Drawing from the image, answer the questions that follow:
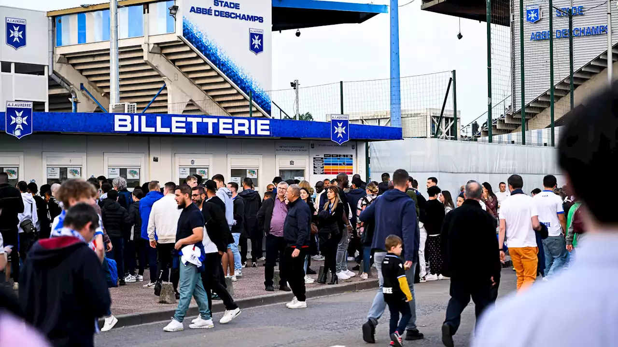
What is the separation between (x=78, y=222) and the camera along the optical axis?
223 inches

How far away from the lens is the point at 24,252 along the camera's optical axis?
14344 millimetres

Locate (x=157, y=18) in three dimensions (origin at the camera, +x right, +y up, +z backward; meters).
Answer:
(-5.42, 5.56, -27.98)

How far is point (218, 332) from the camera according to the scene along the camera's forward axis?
10.3 meters

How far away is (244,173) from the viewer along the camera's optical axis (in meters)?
21.3

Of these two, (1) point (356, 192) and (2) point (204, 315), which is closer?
(2) point (204, 315)

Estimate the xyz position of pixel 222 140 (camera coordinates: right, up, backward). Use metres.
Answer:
(-2.32, 0.88, -20.91)

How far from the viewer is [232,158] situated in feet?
69.1

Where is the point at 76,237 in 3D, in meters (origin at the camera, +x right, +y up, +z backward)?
(-1.57, -0.44, -5.29)

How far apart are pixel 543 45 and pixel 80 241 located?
43357 mm

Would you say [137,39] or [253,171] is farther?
[137,39]

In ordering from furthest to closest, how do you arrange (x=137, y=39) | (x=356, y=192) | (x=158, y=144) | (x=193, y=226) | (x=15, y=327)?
1. (x=137, y=39)
2. (x=158, y=144)
3. (x=356, y=192)
4. (x=193, y=226)
5. (x=15, y=327)

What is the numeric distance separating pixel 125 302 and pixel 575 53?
125 feet

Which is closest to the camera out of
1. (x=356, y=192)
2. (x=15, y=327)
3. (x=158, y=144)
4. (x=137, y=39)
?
(x=15, y=327)

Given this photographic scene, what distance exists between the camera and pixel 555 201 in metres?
13.0

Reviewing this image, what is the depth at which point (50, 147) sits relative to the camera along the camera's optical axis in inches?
731

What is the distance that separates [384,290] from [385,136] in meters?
14.8

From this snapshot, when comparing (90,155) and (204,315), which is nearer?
(204,315)

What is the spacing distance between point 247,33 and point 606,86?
2887 cm

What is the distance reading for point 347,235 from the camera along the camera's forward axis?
15.8 meters

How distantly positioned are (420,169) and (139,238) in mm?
10938

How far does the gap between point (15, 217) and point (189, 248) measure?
4.68 metres

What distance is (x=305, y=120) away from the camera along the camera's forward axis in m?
21.7
